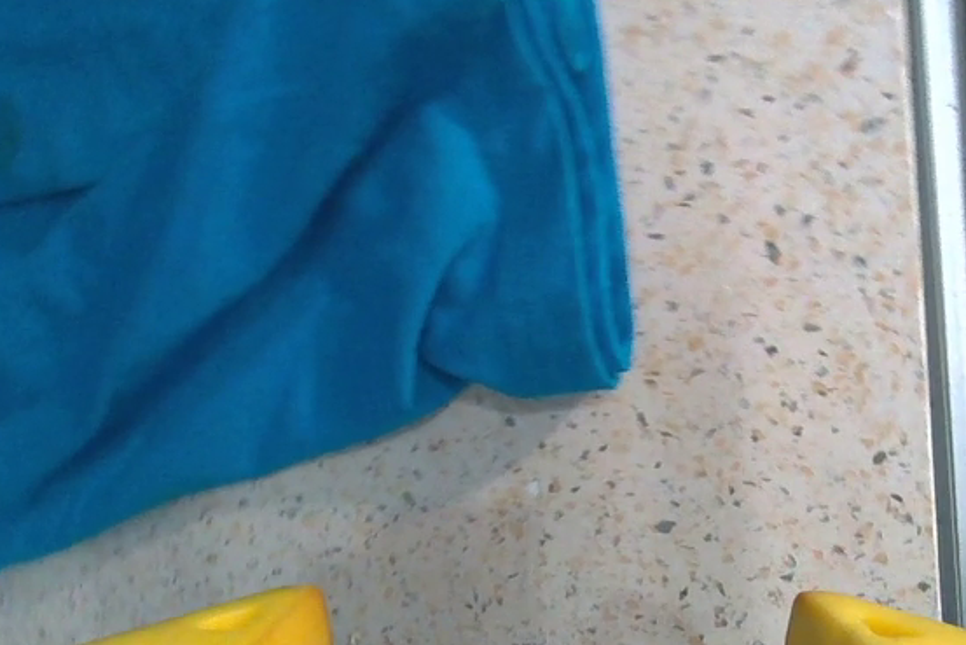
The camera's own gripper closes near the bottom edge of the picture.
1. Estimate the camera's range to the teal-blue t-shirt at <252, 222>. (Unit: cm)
~16.3 cm
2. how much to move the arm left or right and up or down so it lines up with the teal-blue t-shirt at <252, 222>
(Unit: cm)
left by 7.4 cm, then up by 3.2 cm
